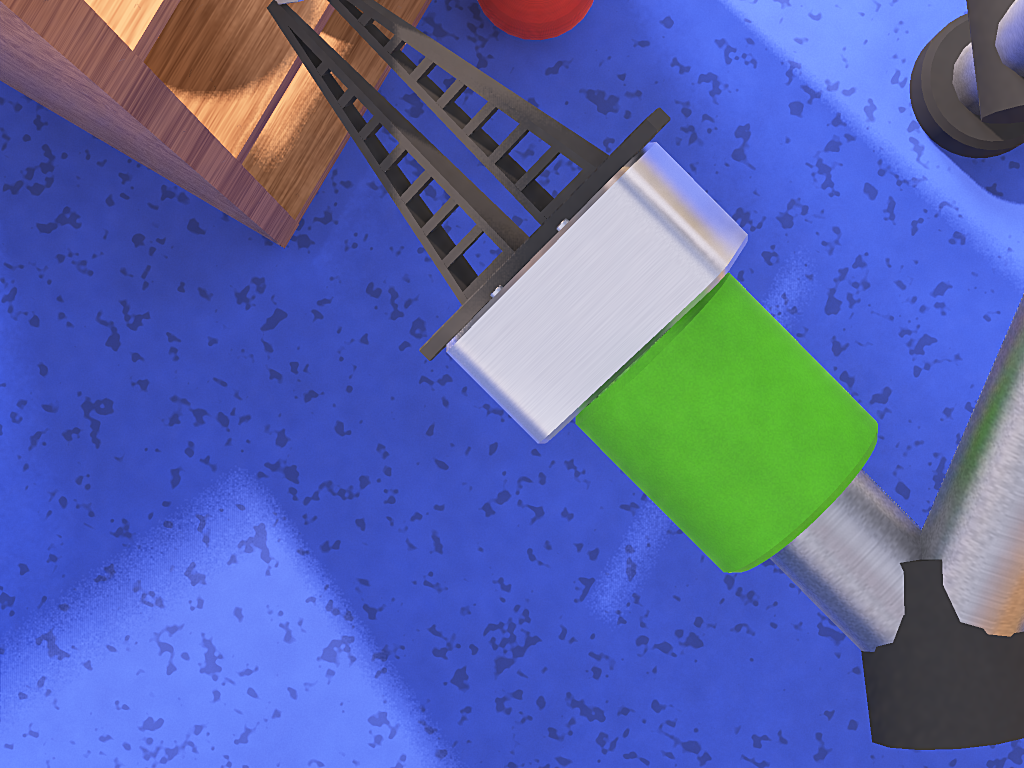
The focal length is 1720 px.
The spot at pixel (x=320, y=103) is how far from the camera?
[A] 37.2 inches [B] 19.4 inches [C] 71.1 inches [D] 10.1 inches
A
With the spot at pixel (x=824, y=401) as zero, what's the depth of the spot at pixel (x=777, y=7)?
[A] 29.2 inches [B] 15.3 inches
B
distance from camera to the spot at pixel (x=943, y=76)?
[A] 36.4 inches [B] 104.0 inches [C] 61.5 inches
A
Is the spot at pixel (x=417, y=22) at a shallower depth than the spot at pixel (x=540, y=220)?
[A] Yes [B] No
B
